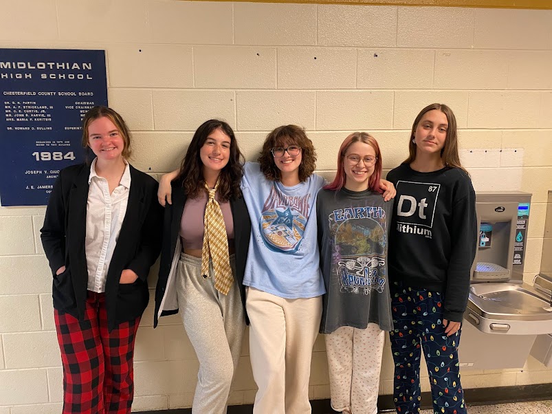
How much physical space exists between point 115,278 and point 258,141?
3.22 feet

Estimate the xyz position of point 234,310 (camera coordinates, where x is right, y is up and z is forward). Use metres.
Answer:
(-0.20, -0.51, 1.91)

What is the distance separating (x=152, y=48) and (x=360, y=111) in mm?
1119

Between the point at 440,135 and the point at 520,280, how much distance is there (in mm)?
1039

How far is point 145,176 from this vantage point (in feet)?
6.21

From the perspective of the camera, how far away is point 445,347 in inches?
72.1

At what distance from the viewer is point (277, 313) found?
181cm

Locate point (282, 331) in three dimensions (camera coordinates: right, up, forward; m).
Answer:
(0.03, -0.58, 1.82)

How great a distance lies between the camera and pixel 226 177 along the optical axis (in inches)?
73.2

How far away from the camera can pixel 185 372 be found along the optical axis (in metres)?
2.24

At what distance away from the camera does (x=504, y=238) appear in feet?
7.04

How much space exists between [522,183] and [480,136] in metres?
0.39

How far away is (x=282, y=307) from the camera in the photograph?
71.9 inches

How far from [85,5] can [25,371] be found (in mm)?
1960

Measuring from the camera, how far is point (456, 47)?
2.11m

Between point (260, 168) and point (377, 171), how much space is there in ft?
1.86

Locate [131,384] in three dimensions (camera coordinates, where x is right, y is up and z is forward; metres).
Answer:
(-0.73, -0.89, 1.98)

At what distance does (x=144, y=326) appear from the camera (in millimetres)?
2172
